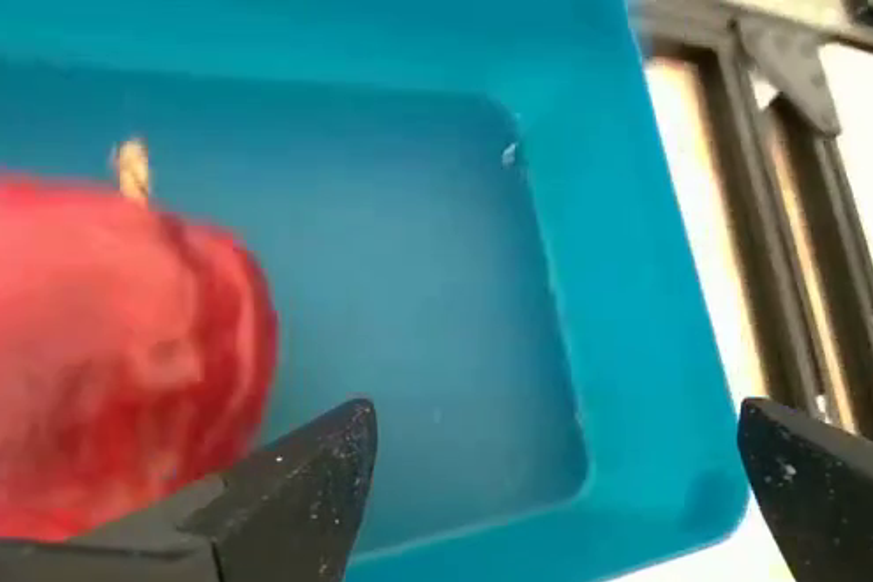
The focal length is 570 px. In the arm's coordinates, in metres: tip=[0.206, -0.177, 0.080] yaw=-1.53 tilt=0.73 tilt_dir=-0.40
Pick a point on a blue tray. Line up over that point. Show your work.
Blue tray: at (415, 141)
Going straight down, the gripper lands at: (444, 449)
Offset right in the picture ≈ -0.016 m
Offset up in the picture ≈ 0.119 m
Picture right, in the arm's axes = (cos(yaw), sin(yaw)) = (cos(-1.53), sin(-1.53)) = (0.041, -0.999)
Picture up, in the arm's axes = (-sin(yaw), cos(yaw)) = (0.999, 0.041)
Move = offset right × picture right + offset up × picture up = -0.016 × (0.041, -0.999) + 0.119 × (0.999, 0.041) = (0.118, 0.021) m
Target = tip + move = (0.206, -0.177) + (0.118, 0.021) = (0.324, -0.156) m
Distance to move = √(0.118² + 0.021²) = 0.120 m
Lined up to begin with (within 0.02 m)? 0.120 ≥ 0.02, so no
